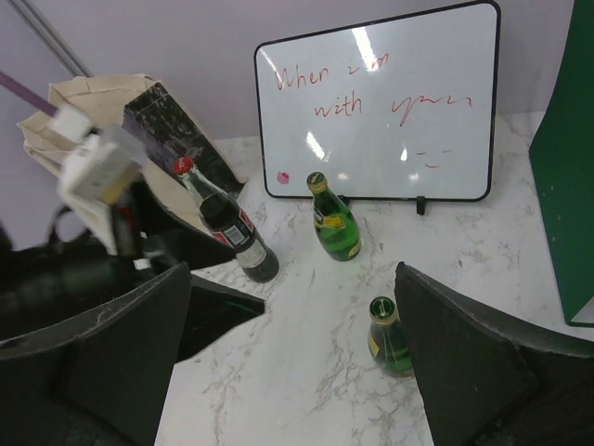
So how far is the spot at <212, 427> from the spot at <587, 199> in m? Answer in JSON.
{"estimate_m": 0.581}
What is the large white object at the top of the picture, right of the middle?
It is a whiteboard with a black frame and red handwriting on it.
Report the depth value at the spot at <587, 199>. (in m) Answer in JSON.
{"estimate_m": 0.406}
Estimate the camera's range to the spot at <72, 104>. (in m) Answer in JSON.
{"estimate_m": 0.786}
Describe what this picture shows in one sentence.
Black gripper parts reach over a white marble-patterned table holding two green bottles and a dark bottle with a red cap, with a whiteboard with red handwriting and a tan bag behind them.
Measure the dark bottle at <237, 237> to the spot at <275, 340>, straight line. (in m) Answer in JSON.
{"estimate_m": 0.182}
